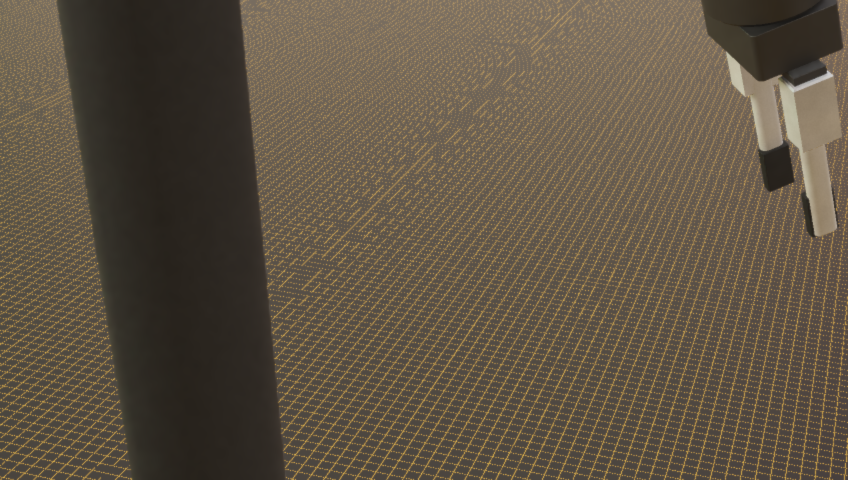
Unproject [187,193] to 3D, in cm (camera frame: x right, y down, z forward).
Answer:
(-8.0, -1.6, 48.4)

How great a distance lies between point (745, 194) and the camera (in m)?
1.798

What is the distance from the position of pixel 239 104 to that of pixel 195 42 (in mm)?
33

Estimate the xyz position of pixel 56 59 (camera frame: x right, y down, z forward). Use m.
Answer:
(-0.566, -0.278, 2.213)

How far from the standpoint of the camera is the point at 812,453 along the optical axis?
121.5 cm

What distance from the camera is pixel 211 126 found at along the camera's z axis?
1.571 feet

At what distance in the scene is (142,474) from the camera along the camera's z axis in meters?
0.546

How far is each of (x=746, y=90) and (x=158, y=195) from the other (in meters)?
0.510

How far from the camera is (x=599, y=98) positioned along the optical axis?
84.93 inches

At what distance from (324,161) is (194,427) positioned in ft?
4.343

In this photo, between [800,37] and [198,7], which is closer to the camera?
[198,7]

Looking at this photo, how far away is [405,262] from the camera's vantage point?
1549mm

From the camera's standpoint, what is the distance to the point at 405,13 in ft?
8.520

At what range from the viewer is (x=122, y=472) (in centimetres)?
113.6

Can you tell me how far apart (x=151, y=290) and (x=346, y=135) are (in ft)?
4.749

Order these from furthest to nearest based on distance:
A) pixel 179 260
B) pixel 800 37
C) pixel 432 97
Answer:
pixel 432 97 → pixel 800 37 → pixel 179 260

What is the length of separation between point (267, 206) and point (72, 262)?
263mm

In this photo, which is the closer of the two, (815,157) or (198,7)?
(198,7)

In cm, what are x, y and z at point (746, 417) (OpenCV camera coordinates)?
(28.5, 15.7, 126.7)

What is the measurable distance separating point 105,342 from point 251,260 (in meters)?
0.866

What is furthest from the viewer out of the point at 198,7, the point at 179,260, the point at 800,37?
the point at 800,37

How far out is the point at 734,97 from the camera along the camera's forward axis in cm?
219.7
